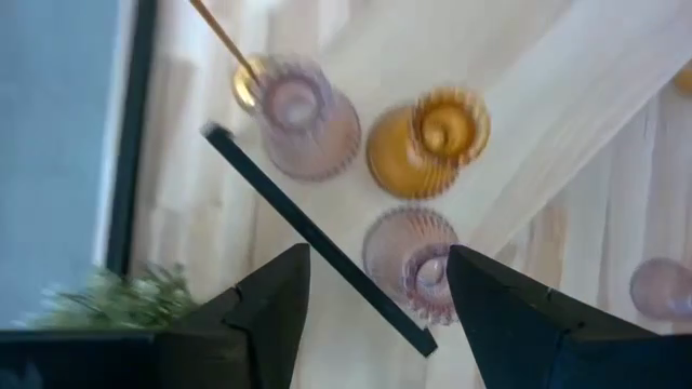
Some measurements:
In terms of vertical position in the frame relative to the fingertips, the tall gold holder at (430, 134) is further up.
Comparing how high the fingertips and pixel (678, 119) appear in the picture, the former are lower.
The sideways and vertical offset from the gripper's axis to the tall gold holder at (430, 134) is 30 mm to the right and 26 mm up.
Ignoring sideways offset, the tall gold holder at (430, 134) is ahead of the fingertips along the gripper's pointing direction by 75 mm.
